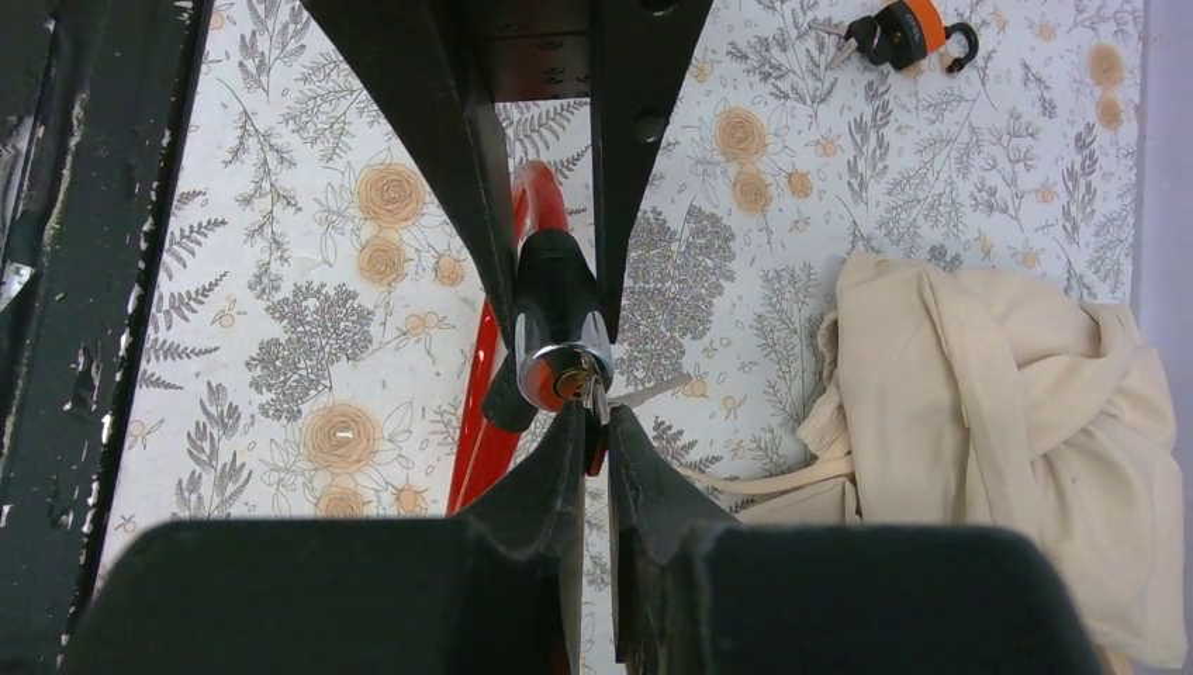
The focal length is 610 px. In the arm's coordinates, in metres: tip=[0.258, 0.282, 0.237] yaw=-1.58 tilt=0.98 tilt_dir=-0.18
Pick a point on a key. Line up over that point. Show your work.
Key: at (597, 404)
Going straight down, the gripper lands at: (509, 406)
Error right in the image ≈ -0.001 m
Error up in the image ≈ 0.003 m
Image right, in the arm's axes = (cos(yaw), sin(yaw)) = (cos(-1.58), sin(-1.58)) = (-0.009, -1.000)
Image up, in the arm's axes = (-sin(yaw), cos(yaw)) = (1.000, -0.009)
Move = error right * image right + error up * image up = -0.001 * (-0.009, -1.000) + 0.003 * (1.000, -0.009) = (0.003, 0.001) m
New position = tip + move = (0.258, 0.282) + (0.003, 0.001) = (0.261, 0.283) m
Distance to move = sqrt(0.003^2 + 0.001^2) = 0.003 m
Lined up before the move (within 0.02 m)? 0.003 < 0.02, so yes
